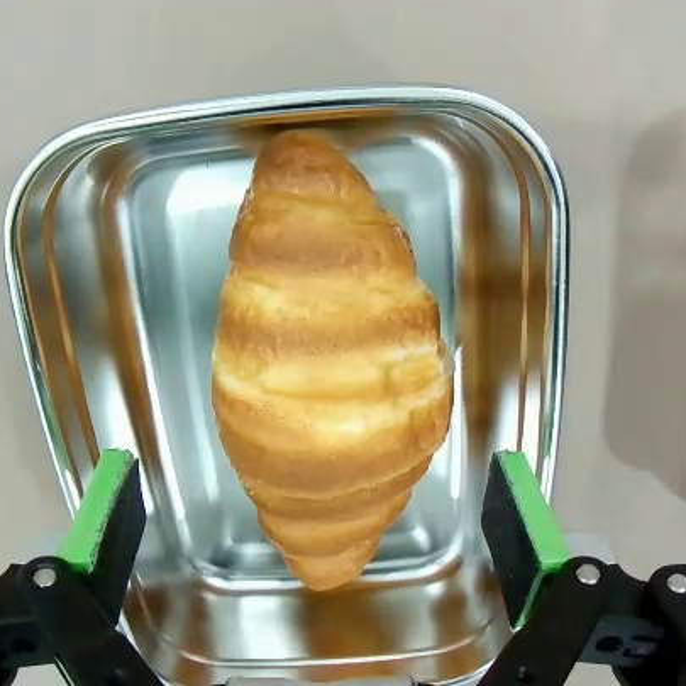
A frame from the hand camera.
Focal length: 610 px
[request] Does a 4 inches opening suffice to grasp the croissant across its width?
[reply] yes
[request] How far is the croissant from me, looking through this camera? Measure in inches.
[reply] Roughly 5.8 inches.
